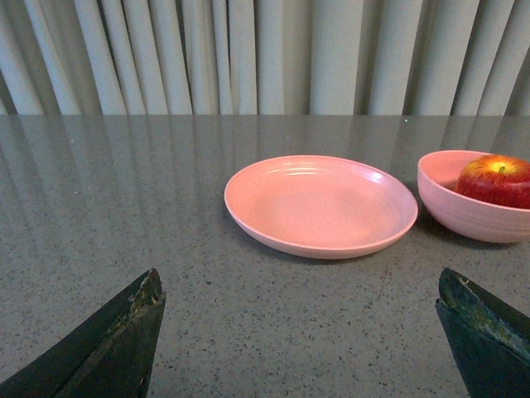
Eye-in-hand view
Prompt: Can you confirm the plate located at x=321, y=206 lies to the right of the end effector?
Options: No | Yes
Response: Yes

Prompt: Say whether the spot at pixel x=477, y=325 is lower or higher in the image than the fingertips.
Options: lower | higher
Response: lower

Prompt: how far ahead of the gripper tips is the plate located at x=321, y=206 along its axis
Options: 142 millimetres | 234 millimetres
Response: 234 millimetres

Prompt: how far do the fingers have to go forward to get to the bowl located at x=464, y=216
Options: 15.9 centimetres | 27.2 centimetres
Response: 15.9 centimetres

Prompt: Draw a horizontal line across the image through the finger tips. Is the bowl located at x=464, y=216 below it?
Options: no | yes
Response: no

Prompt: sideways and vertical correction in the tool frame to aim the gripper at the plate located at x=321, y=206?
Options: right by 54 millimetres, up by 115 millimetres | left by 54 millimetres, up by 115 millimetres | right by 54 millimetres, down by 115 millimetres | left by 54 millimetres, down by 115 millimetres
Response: right by 54 millimetres, down by 115 millimetres

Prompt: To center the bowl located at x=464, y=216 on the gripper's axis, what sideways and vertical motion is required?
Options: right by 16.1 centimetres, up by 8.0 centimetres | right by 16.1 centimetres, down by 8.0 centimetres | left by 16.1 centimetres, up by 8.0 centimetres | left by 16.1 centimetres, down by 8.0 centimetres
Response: right by 16.1 centimetres, down by 8.0 centimetres

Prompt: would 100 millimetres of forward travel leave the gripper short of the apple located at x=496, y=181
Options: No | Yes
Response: Yes

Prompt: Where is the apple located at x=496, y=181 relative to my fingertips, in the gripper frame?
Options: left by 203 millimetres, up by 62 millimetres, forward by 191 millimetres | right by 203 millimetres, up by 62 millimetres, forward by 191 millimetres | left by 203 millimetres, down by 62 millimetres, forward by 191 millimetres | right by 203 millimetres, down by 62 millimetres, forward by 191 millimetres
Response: right by 203 millimetres, down by 62 millimetres, forward by 191 millimetres

